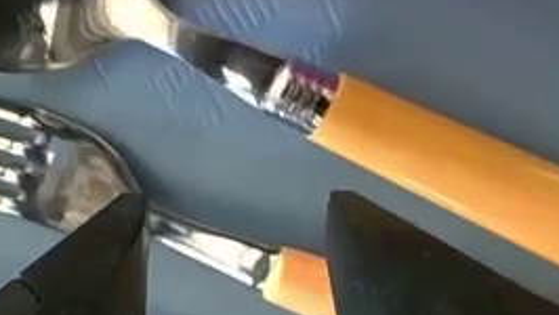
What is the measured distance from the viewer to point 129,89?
0.125m

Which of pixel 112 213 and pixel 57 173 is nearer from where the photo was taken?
pixel 112 213

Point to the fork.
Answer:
(70, 175)

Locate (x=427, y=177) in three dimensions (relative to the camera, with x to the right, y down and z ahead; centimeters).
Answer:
(2.6, 0.3, 12.6)

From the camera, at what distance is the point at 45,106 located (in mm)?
126

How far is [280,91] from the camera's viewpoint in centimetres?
11.9

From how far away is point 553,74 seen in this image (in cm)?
12.6

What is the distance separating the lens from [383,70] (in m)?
0.125

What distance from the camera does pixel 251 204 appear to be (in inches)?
5.34

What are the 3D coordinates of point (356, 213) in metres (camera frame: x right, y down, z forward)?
(0.010, 0.008, 0.100)

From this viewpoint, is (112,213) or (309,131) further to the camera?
(309,131)

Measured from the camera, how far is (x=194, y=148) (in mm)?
130

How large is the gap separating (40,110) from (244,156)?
40 millimetres

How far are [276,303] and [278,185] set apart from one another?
0.075ft

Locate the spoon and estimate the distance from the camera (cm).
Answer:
[137,17], 11.3 cm

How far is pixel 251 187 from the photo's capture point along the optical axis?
0.134 m

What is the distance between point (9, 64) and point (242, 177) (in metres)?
0.049

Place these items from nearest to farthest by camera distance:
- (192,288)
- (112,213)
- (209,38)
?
(112,213), (209,38), (192,288)

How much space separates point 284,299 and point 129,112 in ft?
0.152
